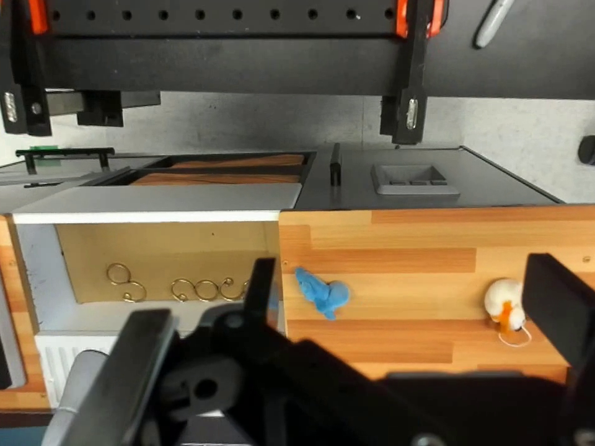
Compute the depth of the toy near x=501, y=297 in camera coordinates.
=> 50.9cm
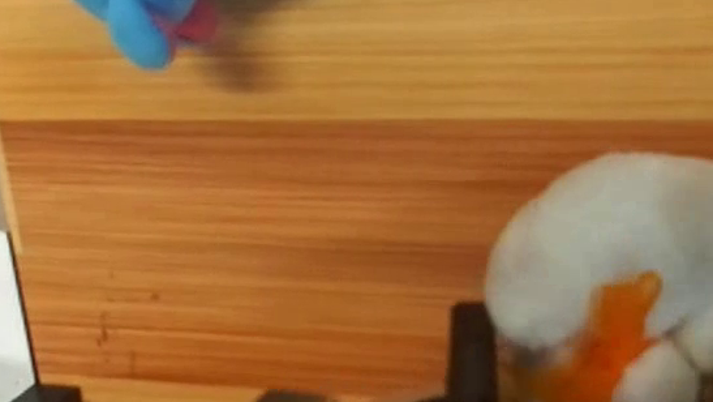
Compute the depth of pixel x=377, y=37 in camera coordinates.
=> 19.9cm
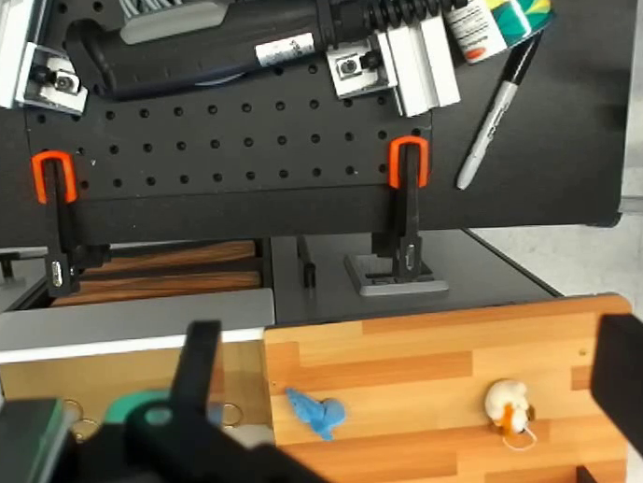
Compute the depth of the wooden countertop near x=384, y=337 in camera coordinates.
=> 74.2cm
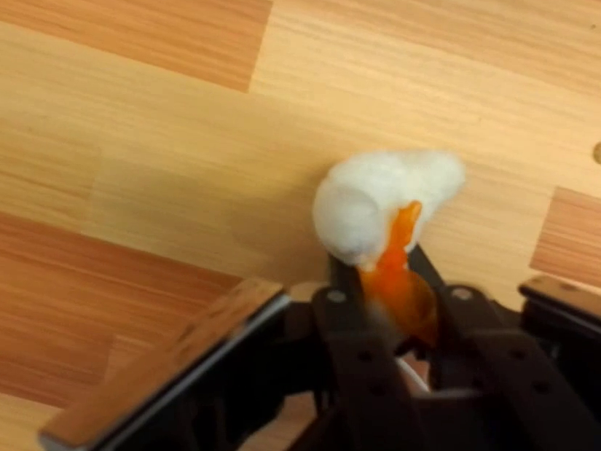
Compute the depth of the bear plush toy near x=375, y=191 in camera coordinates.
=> 15.8cm
